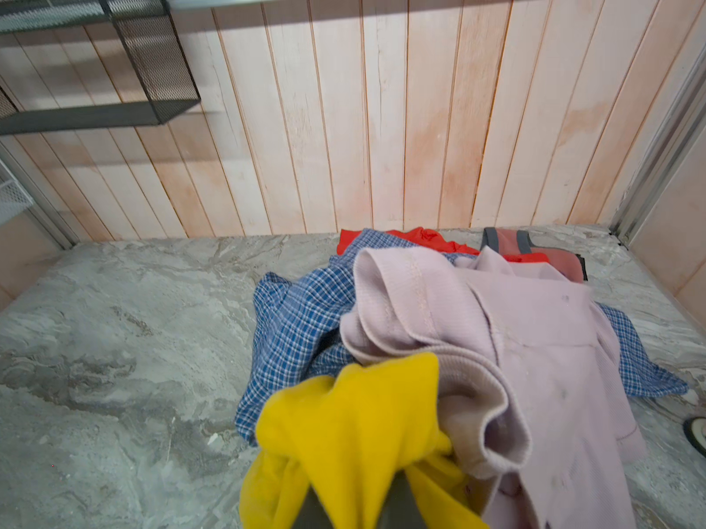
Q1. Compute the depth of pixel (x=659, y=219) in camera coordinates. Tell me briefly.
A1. Pixel (x=659, y=219) is at a depth of 0.502 metres.

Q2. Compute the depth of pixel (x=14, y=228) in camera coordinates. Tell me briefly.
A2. Pixel (x=14, y=228) is at a depth of 0.611 metres.

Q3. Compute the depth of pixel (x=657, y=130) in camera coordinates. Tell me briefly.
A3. Pixel (x=657, y=130) is at a depth of 0.470 metres.

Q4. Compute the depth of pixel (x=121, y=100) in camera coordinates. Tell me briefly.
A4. Pixel (x=121, y=100) is at a depth of 0.508 metres.

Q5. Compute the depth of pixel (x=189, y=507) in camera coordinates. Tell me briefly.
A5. Pixel (x=189, y=507) is at a depth of 0.305 metres.

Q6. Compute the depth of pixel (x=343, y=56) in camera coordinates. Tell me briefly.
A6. Pixel (x=343, y=56) is at a depth of 0.449 metres.

